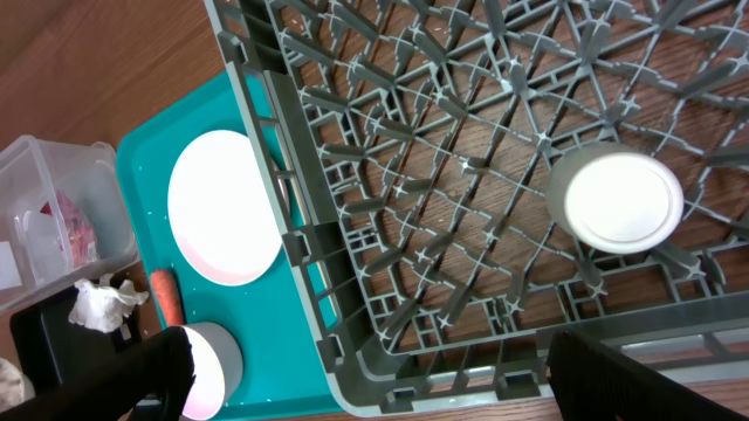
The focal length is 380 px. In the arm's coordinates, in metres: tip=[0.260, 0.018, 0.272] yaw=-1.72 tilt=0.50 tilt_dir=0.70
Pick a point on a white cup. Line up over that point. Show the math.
White cup: at (617, 202)
Going straight down, the gripper lands at: (486, 219)
Error right in the image ≈ 0.080 m
Error up in the image ≈ 0.027 m
Image right, in the arm's axes = (cos(yaw), sin(yaw)) = (cos(-1.72), sin(-1.72)) = (-0.149, -0.989)
Image up, in the arm's axes = (-sin(yaw), cos(yaw)) = (0.989, -0.149)
Move = error right · image right + error up · image up = 0.080 · (-0.149, -0.989) + 0.027 · (0.989, -0.149) = (0.015, -0.083) m
New position = tip + move = (0.260, 0.018) + (0.015, -0.083) = (0.275, -0.065) m
Length of the move = √(0.015² + (-0.083)²) = 0.084 m
Lined up before the move (within 0.02 m)? 0.084 ≥ 0.02, so no
